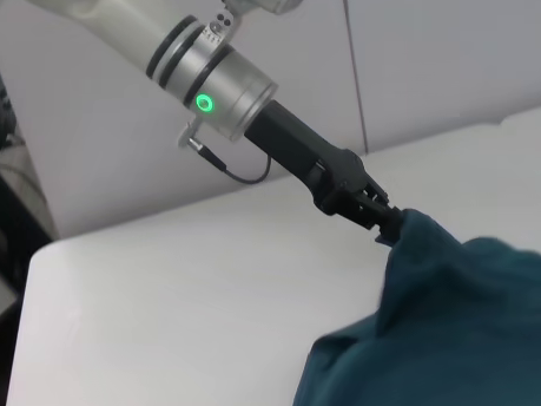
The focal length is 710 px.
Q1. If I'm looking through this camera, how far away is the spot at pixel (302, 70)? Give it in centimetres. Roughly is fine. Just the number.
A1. 83

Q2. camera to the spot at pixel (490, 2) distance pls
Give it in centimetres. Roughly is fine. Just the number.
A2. 84

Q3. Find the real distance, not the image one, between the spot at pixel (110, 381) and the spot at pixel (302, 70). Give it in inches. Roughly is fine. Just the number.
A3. 16

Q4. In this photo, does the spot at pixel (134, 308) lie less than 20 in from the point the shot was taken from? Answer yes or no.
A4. No.

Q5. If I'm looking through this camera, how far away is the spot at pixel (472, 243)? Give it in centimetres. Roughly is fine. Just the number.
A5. 64

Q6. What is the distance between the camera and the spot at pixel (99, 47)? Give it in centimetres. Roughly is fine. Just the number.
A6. 78

